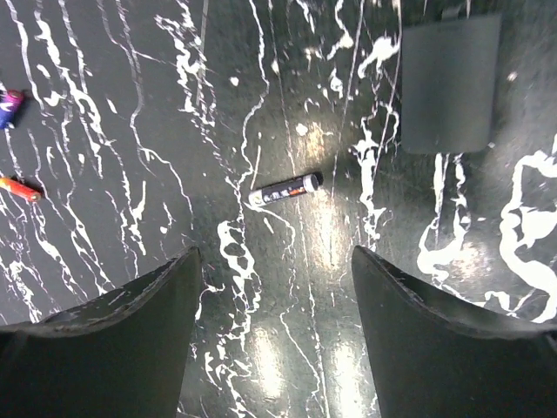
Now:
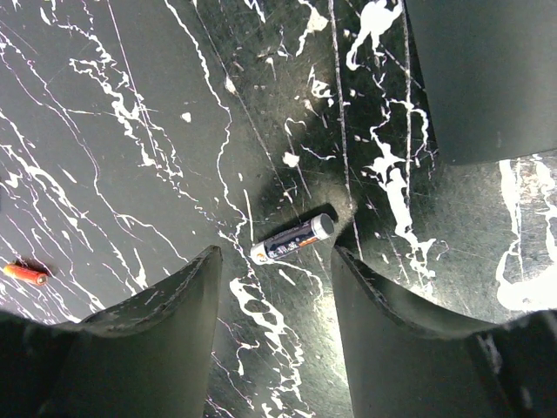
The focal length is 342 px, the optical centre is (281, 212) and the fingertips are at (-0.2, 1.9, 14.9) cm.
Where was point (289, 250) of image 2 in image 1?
[281, 197]
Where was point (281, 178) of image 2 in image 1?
[290, 142]
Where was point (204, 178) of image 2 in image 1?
[230, 130]
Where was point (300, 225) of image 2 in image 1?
[294, 180]
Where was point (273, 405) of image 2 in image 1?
[216, 354]
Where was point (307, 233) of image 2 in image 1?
[298, 186]
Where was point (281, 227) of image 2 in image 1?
[278, 181]
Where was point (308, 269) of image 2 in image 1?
[288, 220]
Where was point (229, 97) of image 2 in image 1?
[271, 75]
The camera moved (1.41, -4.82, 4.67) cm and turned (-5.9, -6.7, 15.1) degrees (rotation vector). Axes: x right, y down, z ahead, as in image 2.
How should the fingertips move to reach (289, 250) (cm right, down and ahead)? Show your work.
Match in image 1: (281, 197)
Lens distortion: small
Without the rotation = (281, 197) rotated by (5.9, 6.7, -15.1) degrees = (312, 157)
Disparity in y = 157 − 250 = -93 px
Pixels from centre = 157 − 212 = -55 px
Depth = (focal length × move down − pixels from centre × move ahead) / disparity = (342 × (-4.82) − (-55) × 4.67) / (-93) = (-1648.44 − (-256.85)) / (-93) = -1391.59 / (-93) = 15.0 cm
Right of the camera = (x − centre x) × depth / focal length = (289 − 281) × 15.0 / 342 = 0.4 cm
Down from the camera = (y − centre y) × depth / focal length = (250 − 212) × 15.0 / 342 = 1.7 cm
Offset = (right, down, depth) − fingertips = (0.4, 1.7, 15.0) − (-0.2, 1.9, 14.9) = (0.6, -0.2, 0.1) cm
Would the fingertips close on that exact spot? yes
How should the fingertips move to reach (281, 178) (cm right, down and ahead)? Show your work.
Match in image 1: (290, 142)
Lens distortion: small
Without the rotation = (290, 142) rotated by (5.9, 6.7, -15.1) degrees = (307, 99)
Disparity in y = 99 − 178 = -79 px
Pixels from centre = 99 − 212 = -113 px
Depth = (focal length × move down − pixels from centre × move ahead) / disparity = (342 × (-4.82) − (-113) × 4.67) / (-79) = (-1648.44 − (-527.71)) / (-79) = -1120.73 / (-79) = 14.2 cm
Right of the camera = (x − centre x) × depth / focal length = (281 − 281) × 14.2 / 342 = 0.0 cm
Down from the camera = (y − centre y) × depth / focal length = (178 − 212) × 14.2 / 342 = -1.4 cm
Offset = (right, down, depth) − fingertips = (0.0, -1.4, 14.2) − (-0.2, 1.9, 14.9) = (0.2, -3.3, -0.7) cm
Would the fingertips close on that exact spot? no
